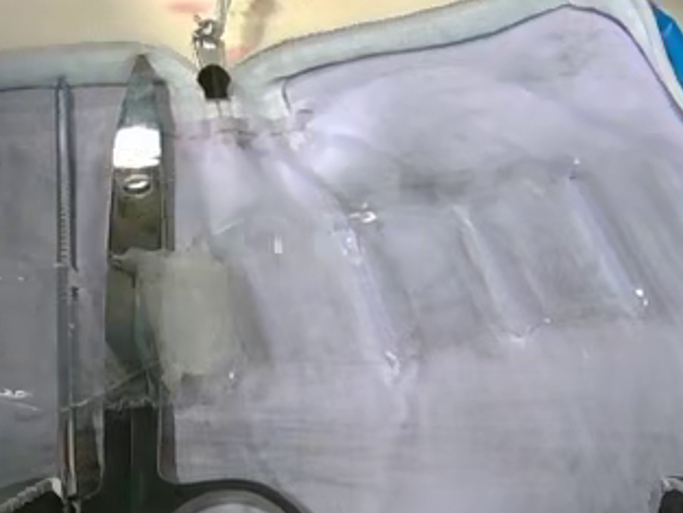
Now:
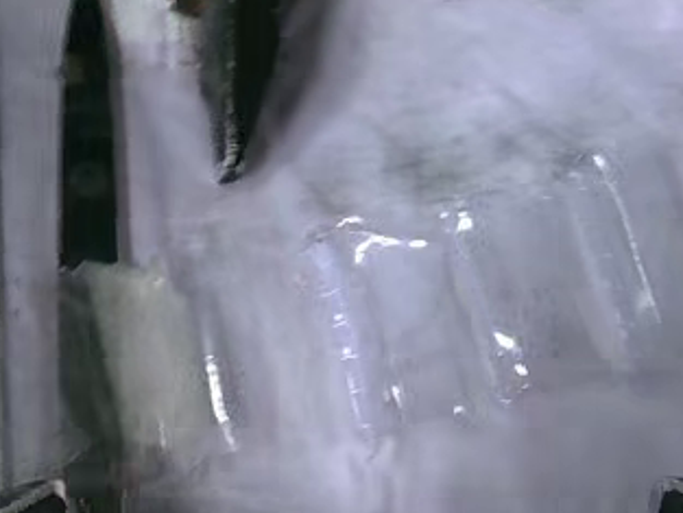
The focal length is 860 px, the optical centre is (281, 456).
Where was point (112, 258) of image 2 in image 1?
[157, 246]
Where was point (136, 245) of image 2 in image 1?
[181, 243]
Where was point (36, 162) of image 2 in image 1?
[99, 196]
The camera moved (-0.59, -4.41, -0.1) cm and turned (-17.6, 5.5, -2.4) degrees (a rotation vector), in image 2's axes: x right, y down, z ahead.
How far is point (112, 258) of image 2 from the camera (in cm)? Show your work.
Match in image 1: (157, 246)
Lens distortion: small
Without the rotation = (157, 246) rotated by (17.6, -5.5, 2.4) degrees = (64, -84)
Shift in y = -84 − 258 = -342 px
Pixels from centre = -84 − 456 = -540 px
Depth = (focal length × move down − pixels from centre × move ahead) ÷ shift = (860 × (-4.41) − (-540) × (-0.1)) ÷ (-342) = (-3792.6 − 54) ÷ (-342) = -3846.6 ÷ (-342) = 11.2 cm
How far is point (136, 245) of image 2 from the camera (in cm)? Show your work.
Match in image 1: (181, 243)
Lens distortion: small
Without the rotation = (181, 243) rotated by (17.6, -5.5, 2.4) degrees = (92, -85)
Shift in y = -85 − 245 = -330 px
Pixels from centre = -85 − 456 = -541 px
Depth = (focal length × move down − pixels from centre × move ahead) ÷ shift = (860 × (-4.41) − (-541) × (-0.1)) ÷ (-330) = (-3792.6 − 54.1) ÷ (-330) = -3846.7 ÷ (-330) = 11.7 cm
